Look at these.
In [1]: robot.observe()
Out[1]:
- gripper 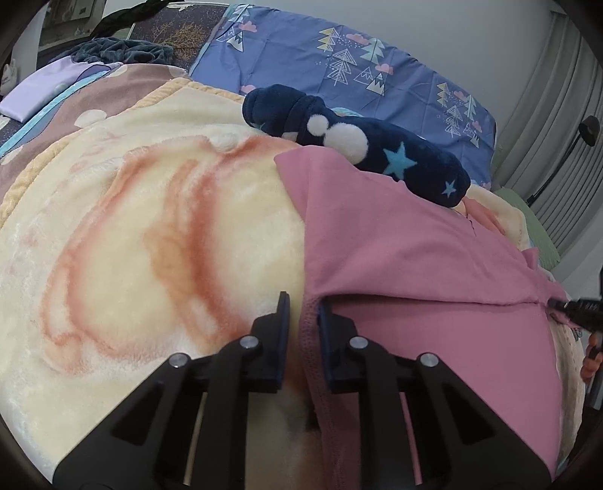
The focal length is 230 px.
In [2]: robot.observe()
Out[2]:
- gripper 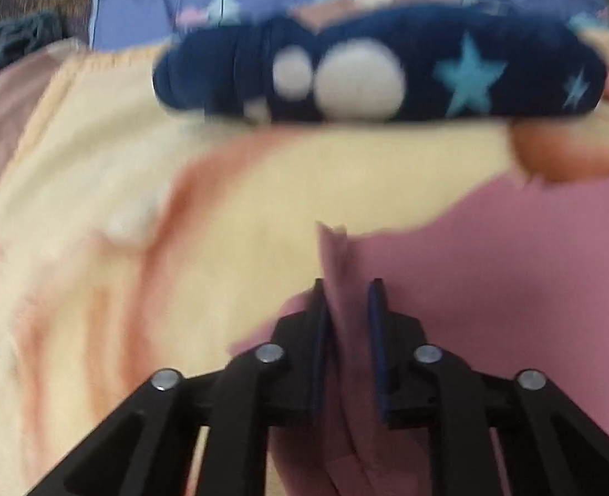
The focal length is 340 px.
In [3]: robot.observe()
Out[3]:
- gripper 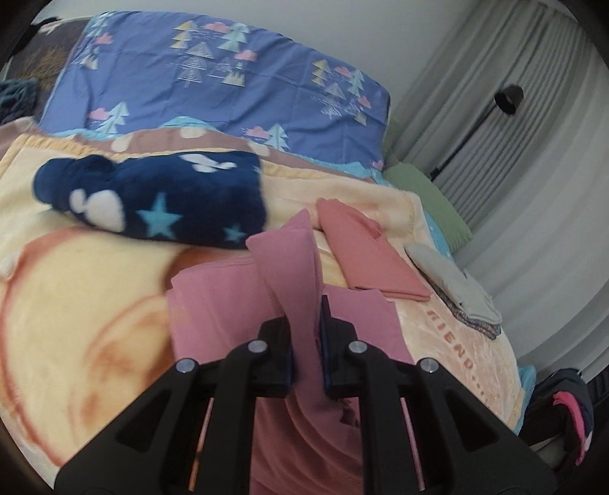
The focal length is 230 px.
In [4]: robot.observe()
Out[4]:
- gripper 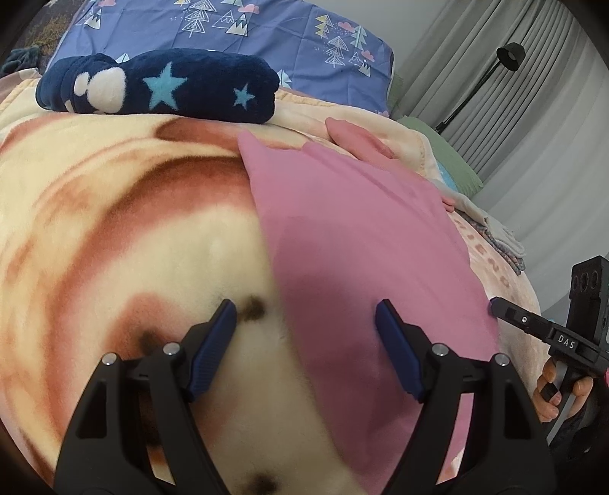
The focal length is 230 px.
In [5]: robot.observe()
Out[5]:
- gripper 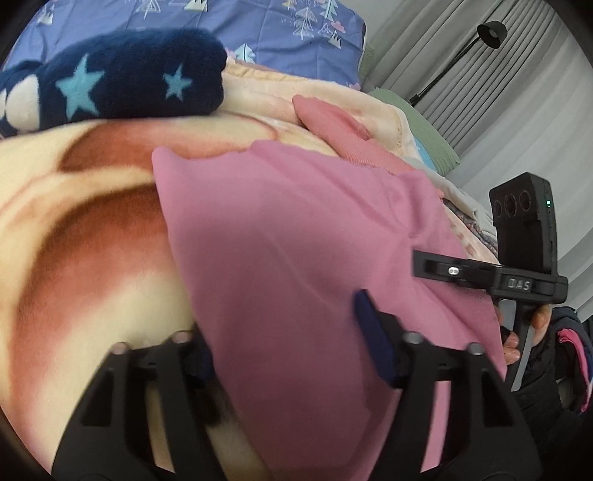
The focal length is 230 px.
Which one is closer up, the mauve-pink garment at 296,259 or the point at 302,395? The point at 302,395, it seems.
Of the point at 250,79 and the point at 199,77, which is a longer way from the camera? I'd go with the point at 250,79.
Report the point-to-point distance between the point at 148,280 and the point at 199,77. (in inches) It comes to 6.1 in.
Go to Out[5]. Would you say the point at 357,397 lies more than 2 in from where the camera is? Yep
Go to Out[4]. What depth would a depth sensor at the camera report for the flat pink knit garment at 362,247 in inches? Around 5.9 in.
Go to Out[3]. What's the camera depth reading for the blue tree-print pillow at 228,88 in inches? Close to 26.5 in.
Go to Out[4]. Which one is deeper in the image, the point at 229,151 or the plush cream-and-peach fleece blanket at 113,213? The farther one is the point at 229,151.
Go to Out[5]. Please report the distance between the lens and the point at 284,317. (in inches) About 3.6 in from the camera.
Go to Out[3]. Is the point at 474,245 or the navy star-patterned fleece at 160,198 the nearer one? The navy star-patterned fleece at 160,198 is closer to the camera.
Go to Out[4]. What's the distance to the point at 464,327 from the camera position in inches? Estimated at 5.4 in.
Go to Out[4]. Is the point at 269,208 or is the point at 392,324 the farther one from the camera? I'd go with the point at 269,208.
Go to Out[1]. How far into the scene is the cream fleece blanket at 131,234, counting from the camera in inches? 4.4 in from the camera.
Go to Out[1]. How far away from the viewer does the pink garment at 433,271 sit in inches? I'd say 6.8 in.
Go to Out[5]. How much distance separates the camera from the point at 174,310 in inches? 3.4 in.
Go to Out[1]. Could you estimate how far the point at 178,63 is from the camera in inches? Depth: 24.4 in.
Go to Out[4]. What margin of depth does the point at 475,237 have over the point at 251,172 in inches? It's 6.0 in deeper.
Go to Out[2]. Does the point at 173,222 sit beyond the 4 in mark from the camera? Yep
